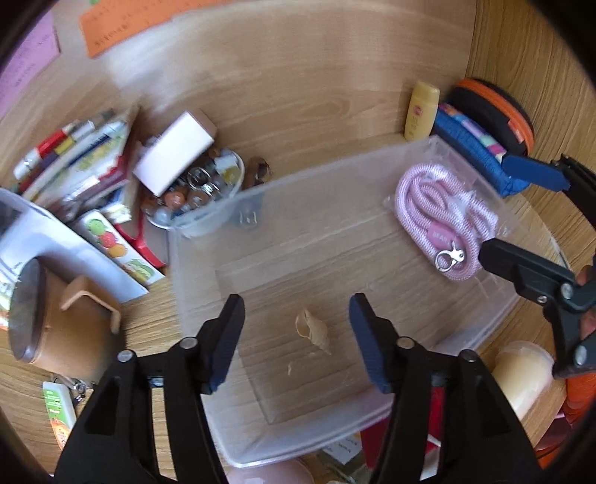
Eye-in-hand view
Please estimate how far the surface at column 443, row 95 lies from the small shell @ column 311, row 329. Answer in cm. Number only.
=> 42.1
what depth is the small shell @ column 311, row 329 at
Answer in cm. Number only.
=> 16.4
Does the surface at column 231, row 91 lie beyond 30 cm of the camera? (Y/N)
=> N.
Estimate how far the surface at column 365, row 312 lies from the surface at column 320, row 241 in the physical scene. Answer in cm. Number only.
=> 12.6
Checking: how far is the surface at column 320, row 241 from my camera right now? Answer in cm. Number only.
=> 21.7
Looking at this photo, what's the depth of the surface at column 265, row 160? Answer in cm. Number only.
=> 27.8
Who is nearer to the camera, the surface at column 469, row 164 or the surface at column 365, row 312?
=> surface at column 365, row 312
